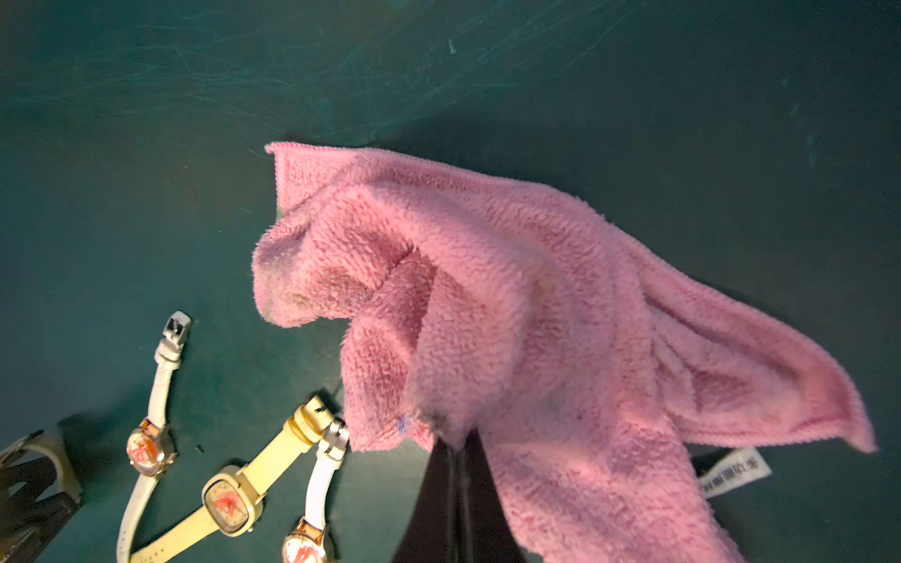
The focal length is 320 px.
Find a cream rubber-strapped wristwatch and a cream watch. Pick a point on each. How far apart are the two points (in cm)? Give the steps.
Cream rubber-strapped wristwatch: pixel (148, 448), depth ≈ 19.1 cm
Cream watch: pixel (232, 493), depth ≈ 17.9 cm
Gap in the image plane ≈ 6.2 cm
Depth gap = 19.1 − 17.9 = 1.2 cm
Total distance = √(gap in the image plane² + depth gap²) = √(6.2² + 1.2²) = 6.3 cm
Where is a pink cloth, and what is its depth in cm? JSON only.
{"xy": [508, 348], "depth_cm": 9.2}
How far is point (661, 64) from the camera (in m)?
0.115
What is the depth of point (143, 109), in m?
0.176
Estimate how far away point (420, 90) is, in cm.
13.8
